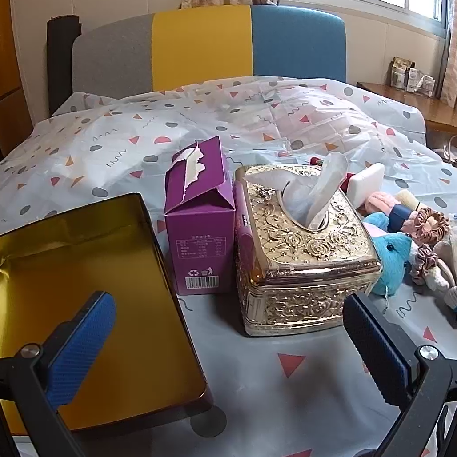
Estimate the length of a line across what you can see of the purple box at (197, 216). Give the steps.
Real span ~ 5.9 cm
Opposite edges: (165, 221), (234, 212)
Apparent span = sqrt((234 - 165)**2 + (221 - 212)**2) = 70 px
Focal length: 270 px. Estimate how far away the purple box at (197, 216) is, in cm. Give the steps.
Depth = focal length * real span / apparent span = 270 * 5.9 / 70 = 22.8 cm
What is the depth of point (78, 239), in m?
0.36
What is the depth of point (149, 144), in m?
0.59
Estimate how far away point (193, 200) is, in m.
0.23
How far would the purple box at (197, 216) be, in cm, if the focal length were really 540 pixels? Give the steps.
Depth = focal length * real span / apparent span = 540 * 5.9 / 70 = 45.5 cm
